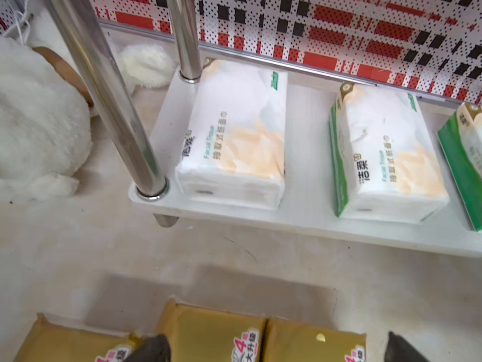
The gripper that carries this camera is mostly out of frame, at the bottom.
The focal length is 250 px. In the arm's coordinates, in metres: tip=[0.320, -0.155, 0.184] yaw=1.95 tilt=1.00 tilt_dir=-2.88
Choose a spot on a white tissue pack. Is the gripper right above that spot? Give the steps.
White tissue pack: at (231, 166)
Spot straight below the gripper: (248, 354)
Error right in the picture ≈ -0.023 m
Error up in the picture ≈ 0.121 m
Picture right, in the arm's axes = (cos(yaw), sin(yaw)) = (cos(1.95), sin(1.95)) = (-0.370, 0.929)
Picture up, in the arm's axes = (-sin(yaw), cos(yaw)) = (-0.929, -0.370)
Move = error right * picture right + error up * picture up = -0.023 * (-0.370, 0.929) + 0.121 * (-0.929, -0.370) = (-0.104, -0.066) m
Goal = tip + move = (0.320, -0.155) + (-0.104, -0.066) = (0.216, -0.221) m
Length of the move = sqrt((-0.104)^2 + (-0.066)^2) = 0.123 m
Lined up (within 0.02 m)? 0.123 >= 0.02, so no
